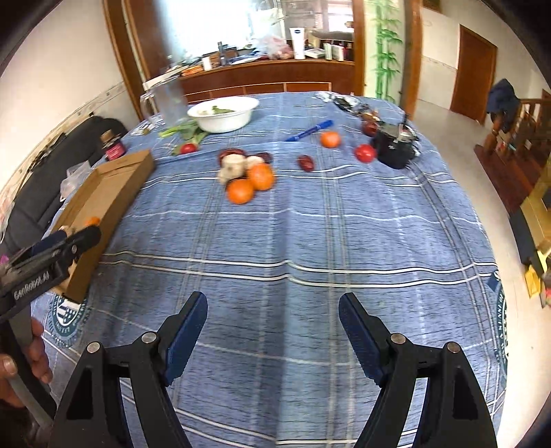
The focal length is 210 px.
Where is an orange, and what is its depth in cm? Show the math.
Pixel: (240, 190)
Edge pixels: (226, 191), (254, 191)
Apparent size = 254 - 226 = 28 px
Real size ≈ 3.5 cm
Distance = focal length · real size / apparent size = 210 · 3.5 / 28 = 26.2 cm
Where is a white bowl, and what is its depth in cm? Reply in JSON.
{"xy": [219, 123], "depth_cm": 36.5}
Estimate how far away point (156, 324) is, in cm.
17.9
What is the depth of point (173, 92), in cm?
38.5
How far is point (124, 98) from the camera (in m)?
1.09
